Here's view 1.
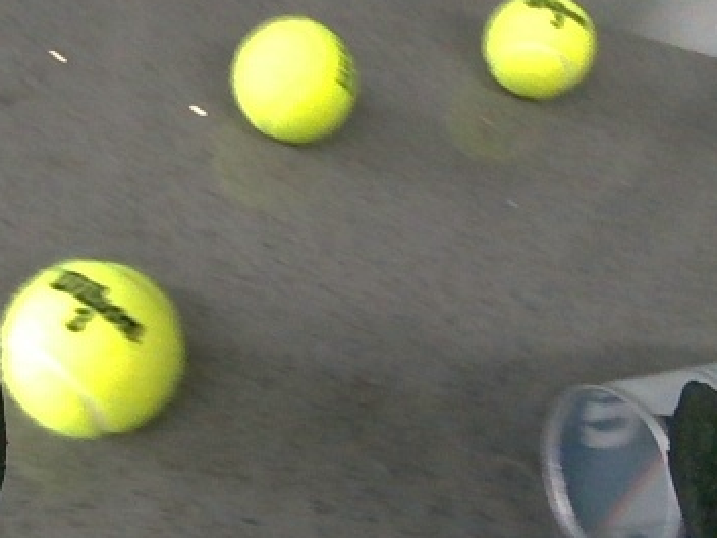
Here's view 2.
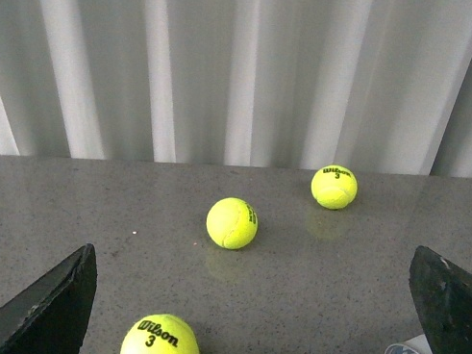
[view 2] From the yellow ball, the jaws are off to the right as seen in the photo.
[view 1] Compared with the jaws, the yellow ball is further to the left in the image.
